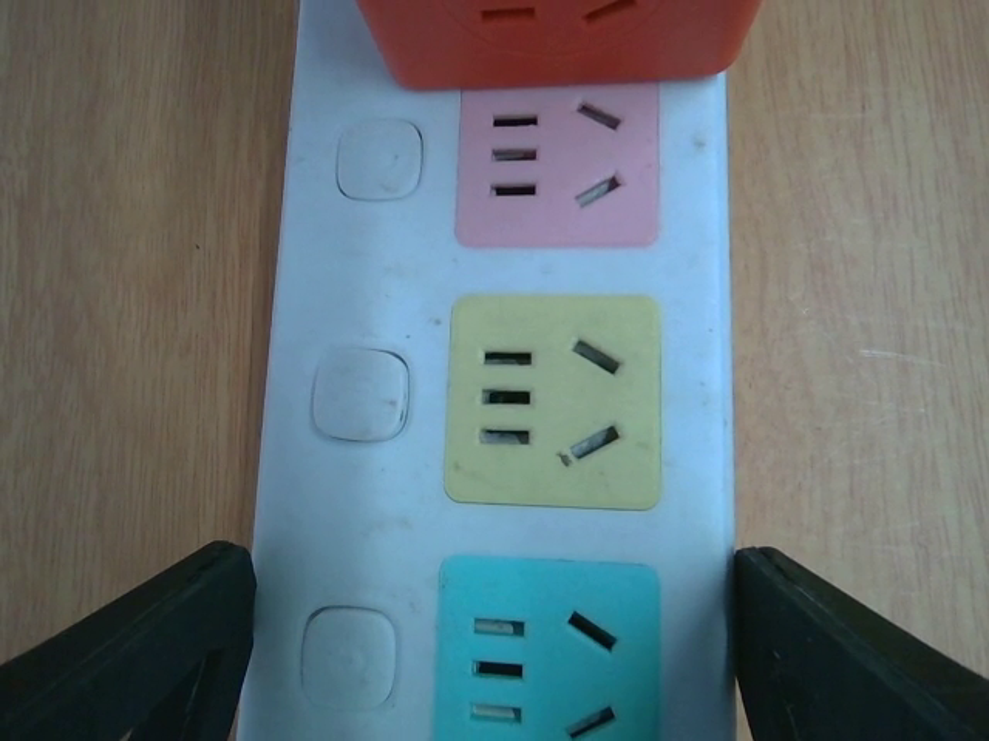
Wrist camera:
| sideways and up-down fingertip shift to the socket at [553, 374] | 0.9 cm right / 2.9 cm up |
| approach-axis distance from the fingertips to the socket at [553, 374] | 1.5 cm |
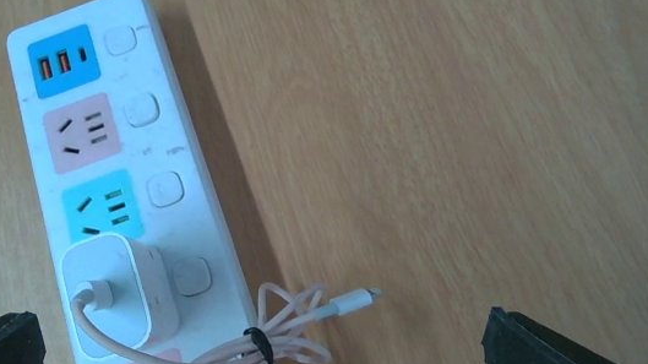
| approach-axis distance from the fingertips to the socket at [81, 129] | 14.6 cm |
